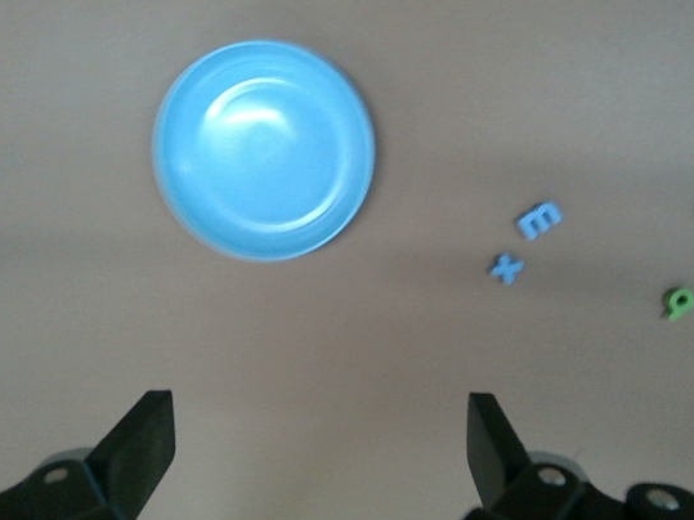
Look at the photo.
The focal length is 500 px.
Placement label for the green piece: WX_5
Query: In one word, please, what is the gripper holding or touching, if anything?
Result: Nothing
Query: Work out how far the gripper fingertips are from the blue plate located at (264, 149). (in mm)
Result: 345 millimeters
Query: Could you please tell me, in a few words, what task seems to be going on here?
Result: Possibly sorting small character-shaped pieces
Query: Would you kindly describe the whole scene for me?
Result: A plain greyish-beige surface is seen from above, with a round, shiny blue dish on the left. Towards the right are a few small pieces shaped like characters, two blue and one green. Two black gripper fingers reach in from the bottom corners.
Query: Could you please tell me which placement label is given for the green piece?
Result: The placement label for the green piece is WX_5.
